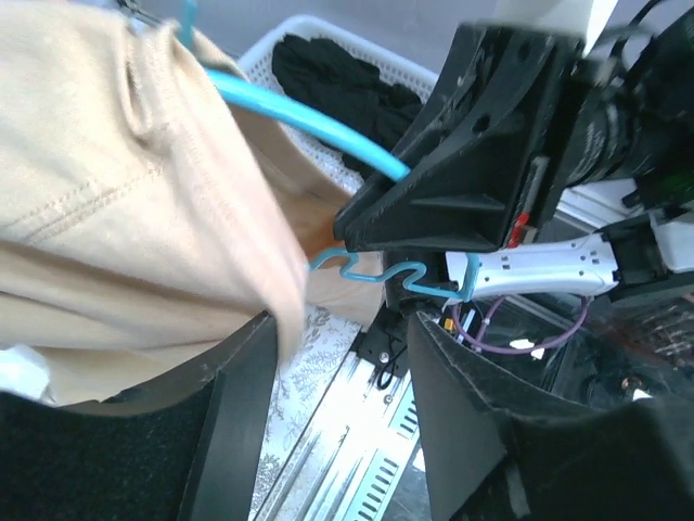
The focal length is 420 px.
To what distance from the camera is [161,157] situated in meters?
0.129

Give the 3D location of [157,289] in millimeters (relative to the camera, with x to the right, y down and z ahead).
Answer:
(-68, 8, 149)

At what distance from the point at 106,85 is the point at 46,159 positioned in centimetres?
2.7

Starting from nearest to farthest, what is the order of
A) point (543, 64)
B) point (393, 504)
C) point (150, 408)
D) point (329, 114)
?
point (150, 408) < point (543, 64) < point (393, 504) < point (329, 114)

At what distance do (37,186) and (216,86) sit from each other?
66 millimetres

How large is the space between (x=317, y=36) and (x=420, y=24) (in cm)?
16.5

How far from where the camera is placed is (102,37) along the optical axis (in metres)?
0.121

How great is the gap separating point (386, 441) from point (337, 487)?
8.1 centimetres

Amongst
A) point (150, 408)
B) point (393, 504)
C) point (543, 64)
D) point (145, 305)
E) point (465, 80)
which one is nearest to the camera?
point (150, 408)

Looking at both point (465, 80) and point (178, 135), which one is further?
point (465, 80)

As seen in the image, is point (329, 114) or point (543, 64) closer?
point (543, 64)

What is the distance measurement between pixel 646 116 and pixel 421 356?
20.1 cm

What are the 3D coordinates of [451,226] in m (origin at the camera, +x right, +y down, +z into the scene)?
(0.051, -0.020, 0.212)

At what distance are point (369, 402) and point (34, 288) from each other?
18.29 inches

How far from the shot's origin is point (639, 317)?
24.81 inches

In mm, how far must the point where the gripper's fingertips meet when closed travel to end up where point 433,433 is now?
54

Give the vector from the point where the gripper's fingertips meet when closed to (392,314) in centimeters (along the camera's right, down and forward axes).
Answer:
(6.1, 4.7, 42.7)

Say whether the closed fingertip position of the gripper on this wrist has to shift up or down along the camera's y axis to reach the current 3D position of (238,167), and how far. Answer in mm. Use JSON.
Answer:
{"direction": "up", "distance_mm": 51}

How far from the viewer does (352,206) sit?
20.3cm

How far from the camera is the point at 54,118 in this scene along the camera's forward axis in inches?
4.56

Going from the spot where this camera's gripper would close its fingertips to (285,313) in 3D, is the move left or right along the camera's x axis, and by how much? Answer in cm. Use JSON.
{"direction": "left", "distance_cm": 1.9}

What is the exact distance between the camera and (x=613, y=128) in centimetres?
21.5

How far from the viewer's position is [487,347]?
1.846ft

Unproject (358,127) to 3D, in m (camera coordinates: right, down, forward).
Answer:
(0.013, -0.205, 0.622)

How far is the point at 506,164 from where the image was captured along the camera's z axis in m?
0.194

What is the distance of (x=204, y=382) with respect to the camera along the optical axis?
0.083 metres
